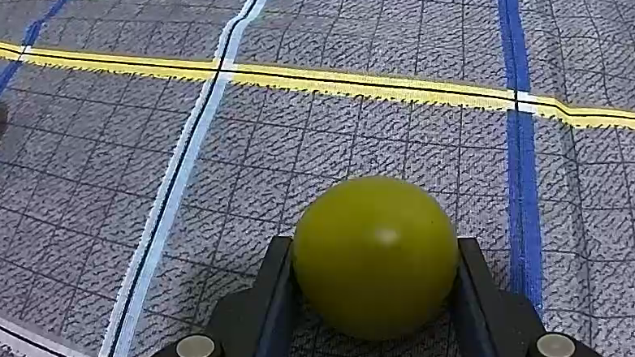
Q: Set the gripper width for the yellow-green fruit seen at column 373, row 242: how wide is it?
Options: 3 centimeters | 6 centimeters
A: 3 centimeters
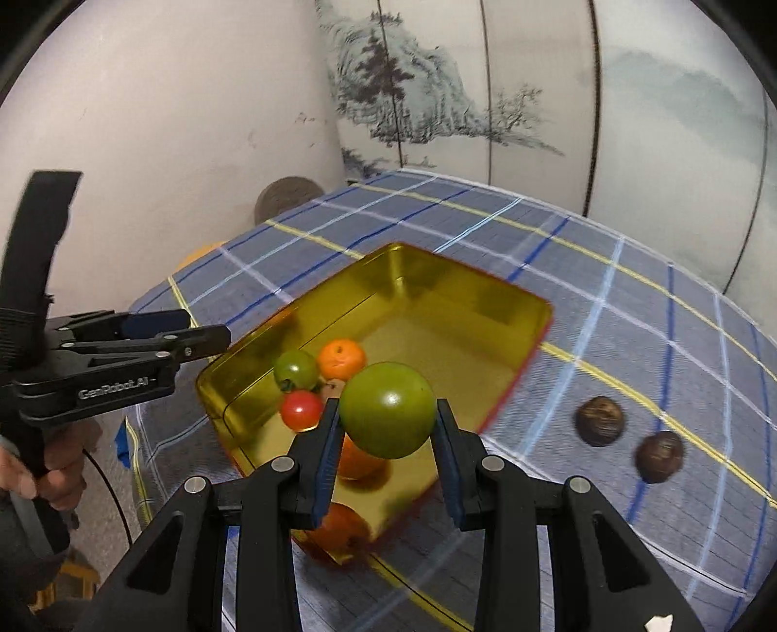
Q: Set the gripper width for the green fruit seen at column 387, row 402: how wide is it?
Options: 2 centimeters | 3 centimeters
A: 3 centimeters
